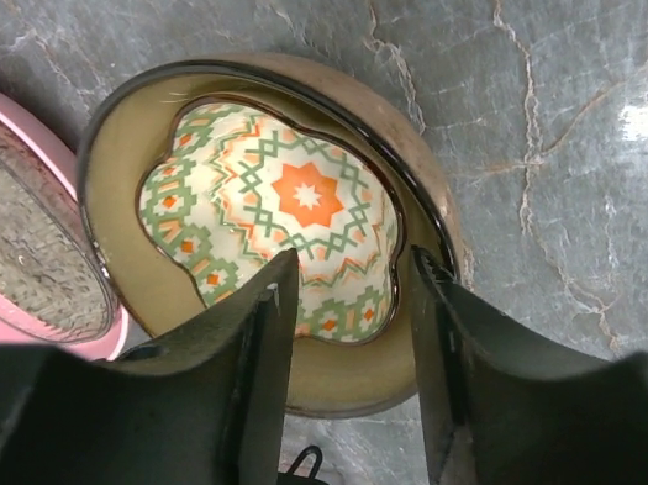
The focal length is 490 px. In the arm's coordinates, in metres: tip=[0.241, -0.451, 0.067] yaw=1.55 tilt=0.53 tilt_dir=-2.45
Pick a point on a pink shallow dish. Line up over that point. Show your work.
Pink shallow dish: pixel (32, 286)
Spot straight below the gripper: (381, 215)
Offset right in the image ≈ -0.228 m
Offset up in the image ≈ -0.100 m
Image right, in the arm's axes = (cos(yaw), sin(yaw)) = (cos(1.55), sin(1.55)) = (0.021, 1.000)
Image up, in the arm's axes = (-sin(yaw), cos(yaw)) = (-1.000, 0.021)
Move = offset right · image right + offset up · image up = -0.228 · (0.021, 1.000) + (-0.100) · (-1.000, 0.021) = (0.095, -0.230) m
Target = tip + move = (0.241, -0.451) + (0.095, -0.230) = (0.336, -0.681) m
Length of the move = √(0.095² + (-0.230)²) = 0.249 m
Lined up before the move (within 0.02 m)? 0.249 ≥ 0.02, so no
